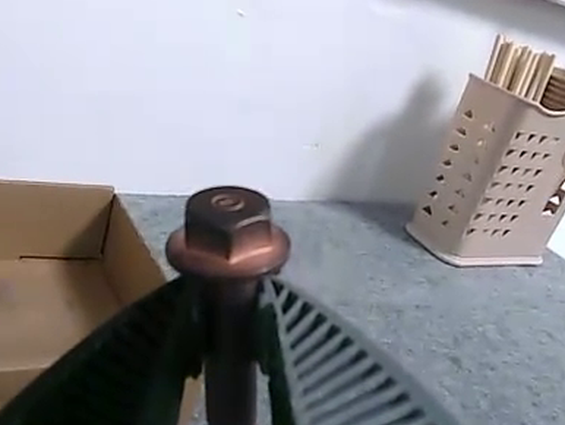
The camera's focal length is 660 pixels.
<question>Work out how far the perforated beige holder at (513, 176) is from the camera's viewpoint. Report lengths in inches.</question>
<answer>22.7 inches</answer>
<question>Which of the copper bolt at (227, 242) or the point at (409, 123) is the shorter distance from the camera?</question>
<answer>The copper bolt at (227, 242)</answer>
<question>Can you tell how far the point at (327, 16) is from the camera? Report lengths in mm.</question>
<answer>531 millimeters</answer>
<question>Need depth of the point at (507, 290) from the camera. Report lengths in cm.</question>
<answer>58.3 centimeters</answer>
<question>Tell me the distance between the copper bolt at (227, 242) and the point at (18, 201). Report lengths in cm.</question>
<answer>27.9 centimeters</answer>
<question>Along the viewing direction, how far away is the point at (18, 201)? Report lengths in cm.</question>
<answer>36.4 centimeters</answer>
